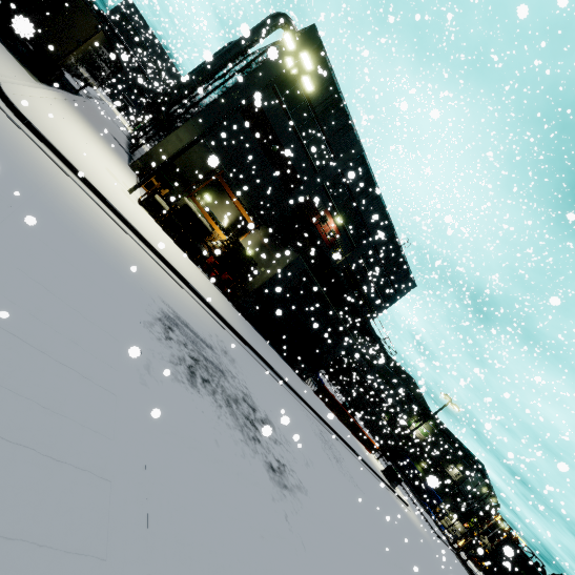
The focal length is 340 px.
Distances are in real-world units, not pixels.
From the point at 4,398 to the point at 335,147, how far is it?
88.4 ft

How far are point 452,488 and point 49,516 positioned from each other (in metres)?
86.9

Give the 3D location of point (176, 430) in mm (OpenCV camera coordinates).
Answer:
(-1871, 2414, 5574)

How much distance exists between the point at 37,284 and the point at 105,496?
3.32 meters

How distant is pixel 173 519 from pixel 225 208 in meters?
23.3

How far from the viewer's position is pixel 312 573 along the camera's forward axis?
6.20 m

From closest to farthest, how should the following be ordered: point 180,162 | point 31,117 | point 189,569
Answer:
point 189,569, point 31,117, point 180,162

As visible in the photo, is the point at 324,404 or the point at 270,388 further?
the point at 324,404

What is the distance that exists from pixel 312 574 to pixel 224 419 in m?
3.46

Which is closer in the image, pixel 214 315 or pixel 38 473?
pixel 38 473

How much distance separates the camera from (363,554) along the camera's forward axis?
969cm

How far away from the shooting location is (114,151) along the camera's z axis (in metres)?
20.5

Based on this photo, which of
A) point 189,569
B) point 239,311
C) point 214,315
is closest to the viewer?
point 189,569

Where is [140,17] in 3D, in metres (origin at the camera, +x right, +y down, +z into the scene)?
(-29.01, -53.19, 69.97)

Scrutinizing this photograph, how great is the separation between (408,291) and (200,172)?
2428 cm

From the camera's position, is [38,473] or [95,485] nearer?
[38,473]

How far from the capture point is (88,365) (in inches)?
189

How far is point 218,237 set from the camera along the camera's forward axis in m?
22.8

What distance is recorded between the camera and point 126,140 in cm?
3410

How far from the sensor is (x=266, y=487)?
23.3ft

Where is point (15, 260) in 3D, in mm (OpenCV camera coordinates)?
(-4035, -394, 5094)

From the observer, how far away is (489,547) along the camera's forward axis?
4964cm

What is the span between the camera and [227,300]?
764 inches
